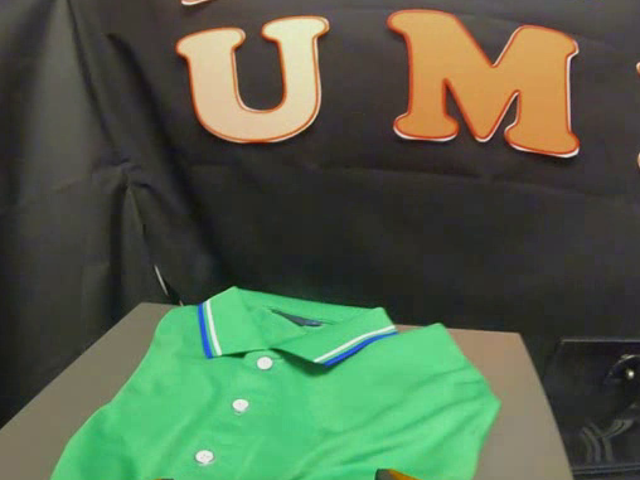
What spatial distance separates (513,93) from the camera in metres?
0.753

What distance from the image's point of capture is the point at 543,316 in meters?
0.880

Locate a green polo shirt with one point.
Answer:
[275, 456]

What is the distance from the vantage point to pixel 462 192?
0.855 m

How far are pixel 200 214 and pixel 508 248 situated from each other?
74.9 centimetres

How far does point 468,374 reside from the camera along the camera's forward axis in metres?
0.278

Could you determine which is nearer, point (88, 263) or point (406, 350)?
point (406, 350)

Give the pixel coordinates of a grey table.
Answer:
(10, 469)

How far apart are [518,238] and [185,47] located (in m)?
0.907

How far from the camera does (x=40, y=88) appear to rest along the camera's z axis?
743 millimetres

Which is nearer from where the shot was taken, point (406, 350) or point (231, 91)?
point (406, 350)

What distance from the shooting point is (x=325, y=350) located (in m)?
0.313

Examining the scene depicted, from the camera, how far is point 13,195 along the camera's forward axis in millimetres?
709

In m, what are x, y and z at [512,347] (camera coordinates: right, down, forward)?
(0.186, 0.106, 0.352)

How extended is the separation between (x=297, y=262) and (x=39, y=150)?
0.696 metres

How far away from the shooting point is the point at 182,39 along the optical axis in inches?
33.68

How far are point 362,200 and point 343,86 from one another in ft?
0.970

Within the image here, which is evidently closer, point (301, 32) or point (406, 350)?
point (406, 350)

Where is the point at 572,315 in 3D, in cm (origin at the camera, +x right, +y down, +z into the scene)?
(62.1, 17.1, 85.8)
